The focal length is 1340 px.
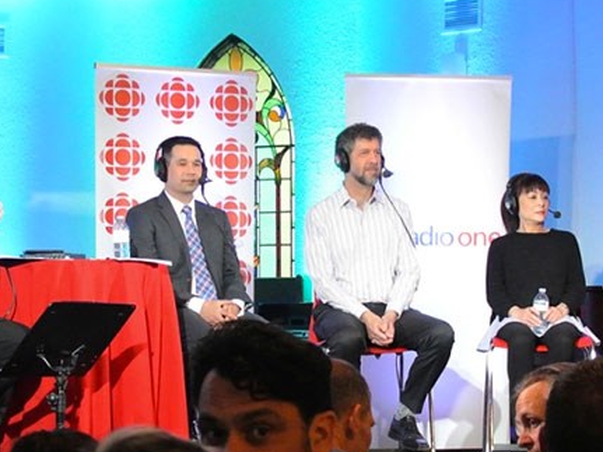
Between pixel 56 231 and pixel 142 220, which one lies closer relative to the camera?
pixel 142 220

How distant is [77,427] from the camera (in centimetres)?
520

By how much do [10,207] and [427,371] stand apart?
4563 mm

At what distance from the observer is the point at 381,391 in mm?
6776

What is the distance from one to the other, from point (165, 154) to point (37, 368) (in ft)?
5.89

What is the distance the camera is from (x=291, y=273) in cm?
989

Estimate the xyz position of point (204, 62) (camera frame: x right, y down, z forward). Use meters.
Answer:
(-0.72, -1.22, 9.94)

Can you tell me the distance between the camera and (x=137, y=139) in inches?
285

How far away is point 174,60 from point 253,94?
2427mm

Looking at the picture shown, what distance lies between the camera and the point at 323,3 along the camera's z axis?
9.82 metres

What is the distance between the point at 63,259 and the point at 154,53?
4.91 meters

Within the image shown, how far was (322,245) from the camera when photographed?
6453 millimetres

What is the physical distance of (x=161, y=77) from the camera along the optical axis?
24.1ft

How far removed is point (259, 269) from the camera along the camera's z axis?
998cm

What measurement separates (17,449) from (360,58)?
745 cm

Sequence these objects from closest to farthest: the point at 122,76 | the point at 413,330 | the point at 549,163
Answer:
the point at 413,330 → the point at 122,76 → the point at 549,163

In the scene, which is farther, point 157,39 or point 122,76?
point 157,39

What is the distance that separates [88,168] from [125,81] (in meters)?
2.62

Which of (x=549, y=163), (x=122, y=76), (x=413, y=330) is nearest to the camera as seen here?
(x=413, y=330)

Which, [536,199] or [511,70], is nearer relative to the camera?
[536,199]

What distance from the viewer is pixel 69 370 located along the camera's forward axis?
16.0 ft

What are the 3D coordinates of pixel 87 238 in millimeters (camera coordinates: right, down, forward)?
(-1562, 92, 9757)

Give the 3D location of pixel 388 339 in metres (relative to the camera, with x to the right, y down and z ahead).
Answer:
(0.40, 0.52, 6.09)
